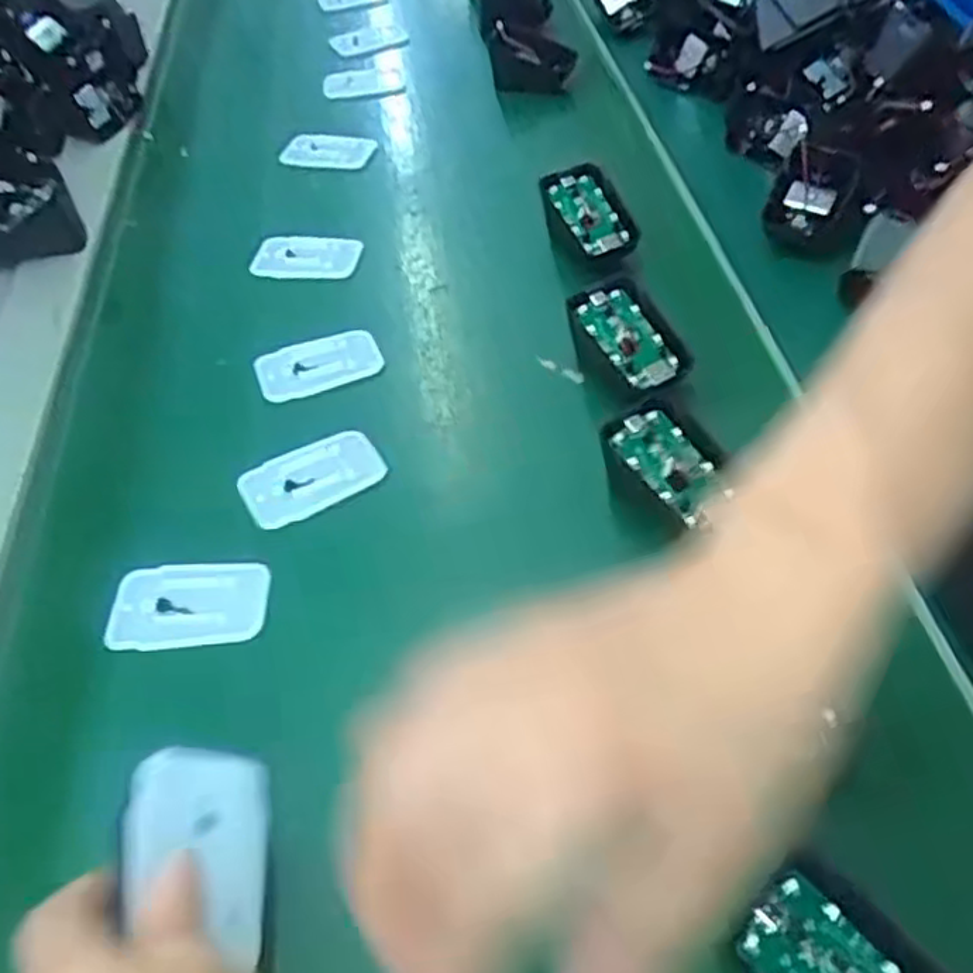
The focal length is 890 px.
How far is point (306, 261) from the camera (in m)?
0.578
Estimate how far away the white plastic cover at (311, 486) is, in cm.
44.9
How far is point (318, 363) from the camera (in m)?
0.506
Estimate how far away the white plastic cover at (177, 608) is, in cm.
40.1
